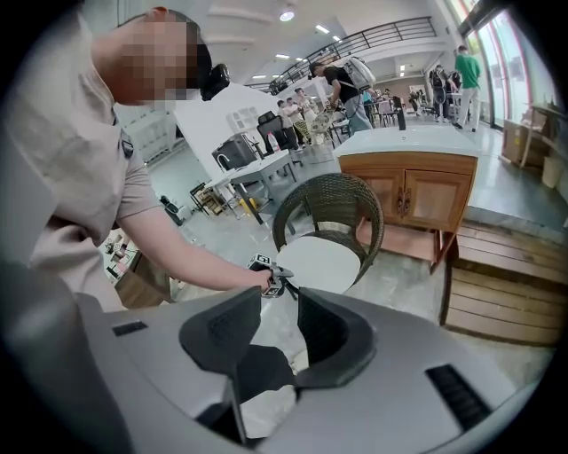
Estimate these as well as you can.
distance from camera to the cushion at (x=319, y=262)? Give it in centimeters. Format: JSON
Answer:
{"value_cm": 59}
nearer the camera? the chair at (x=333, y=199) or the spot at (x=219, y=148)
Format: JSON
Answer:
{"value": "chair at (x=333, y=199)"}
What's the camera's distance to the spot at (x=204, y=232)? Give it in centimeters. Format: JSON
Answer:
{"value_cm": 269}
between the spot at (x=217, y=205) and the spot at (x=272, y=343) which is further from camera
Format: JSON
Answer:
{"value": "spot at (x=217, y=205)"}
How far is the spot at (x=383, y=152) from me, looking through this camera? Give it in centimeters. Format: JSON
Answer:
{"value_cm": 42}
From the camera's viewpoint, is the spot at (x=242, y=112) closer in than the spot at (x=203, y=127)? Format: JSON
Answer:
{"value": false}
